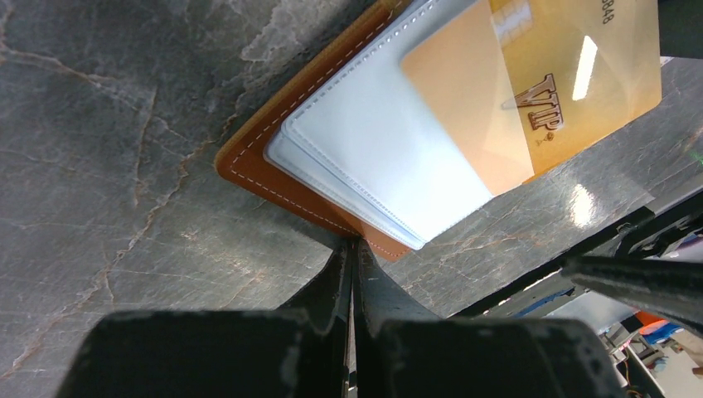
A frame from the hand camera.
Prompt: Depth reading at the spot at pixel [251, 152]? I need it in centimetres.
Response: 9.2 cm

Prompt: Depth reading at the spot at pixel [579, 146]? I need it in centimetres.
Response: 12.8 cm

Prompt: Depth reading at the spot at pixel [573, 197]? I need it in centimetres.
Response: 20.5 cm

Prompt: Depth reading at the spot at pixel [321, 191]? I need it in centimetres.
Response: 10.7 cm

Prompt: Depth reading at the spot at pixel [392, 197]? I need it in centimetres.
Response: 11.9 cm

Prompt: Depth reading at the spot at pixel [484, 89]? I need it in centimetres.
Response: 9.7 cm

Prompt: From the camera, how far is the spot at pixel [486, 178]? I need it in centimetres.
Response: 12.8 cm

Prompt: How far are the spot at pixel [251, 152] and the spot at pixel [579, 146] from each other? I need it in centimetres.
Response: 11.3 cm

